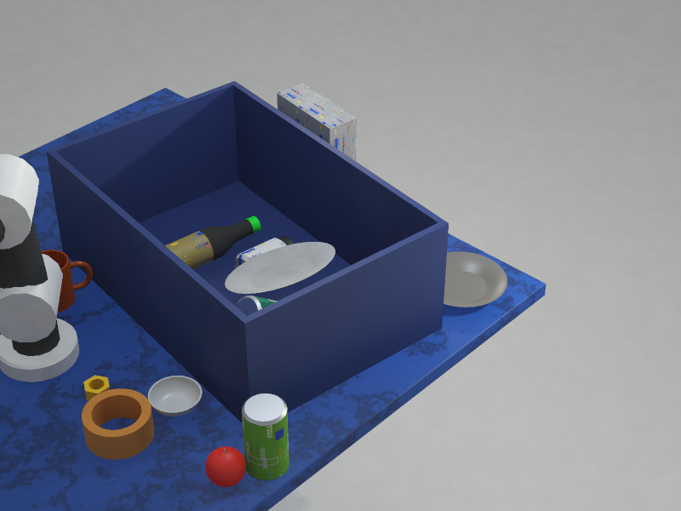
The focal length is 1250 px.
[request] Where along the depth axis is the plate at (472, 280), counting from the camera? A rough figure will do.
[reply] Around 7 ft
[request] From the camera's point of view, is the can at (266, 436) more than 8 ft away? Return a boolean.
[reply] False
[request] How far into the scene is the bowl at (174, 395), counting from the camera? A rough figure will do.
[reply] Around 7 ft
[request] How far away does pixel (97, 265) sit from the point where this was shot? A rough figure will do.
[reply] Around 7 ft
[request] How far is pixel (87, 274) from where the picture was taken? A rough figure will do.
[reply] Around 7 ft
[request] Which is farther away in this picture, pixel (434, 301) or pixel (320, 25)?
[reply] Pixel (320, 25)
[request] How far is pixel (392, 310) from me, looking through this camera? A rough figure will do.
[reply] Around 7 ft
